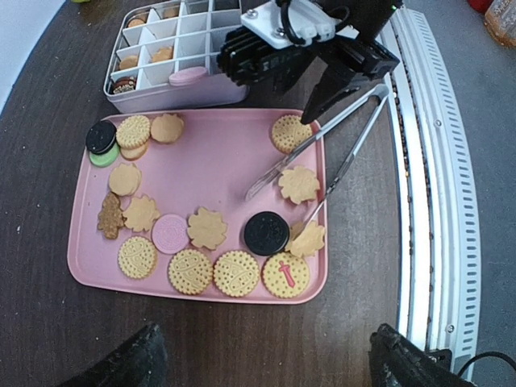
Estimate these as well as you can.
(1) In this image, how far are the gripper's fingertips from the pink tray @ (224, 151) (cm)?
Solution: 24.9 centimeters
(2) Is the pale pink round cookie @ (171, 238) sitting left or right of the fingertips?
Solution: Left
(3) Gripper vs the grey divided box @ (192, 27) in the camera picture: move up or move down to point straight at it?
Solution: Up
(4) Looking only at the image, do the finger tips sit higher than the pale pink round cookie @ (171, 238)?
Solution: No
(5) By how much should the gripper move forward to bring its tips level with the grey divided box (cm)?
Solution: 33.1 centimeters
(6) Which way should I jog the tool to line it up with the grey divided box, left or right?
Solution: Left
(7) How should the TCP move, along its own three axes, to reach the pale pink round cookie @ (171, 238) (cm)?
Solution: Left 10.4 centimeters / down 6.4 centimeters / forward 17.4 centimeters
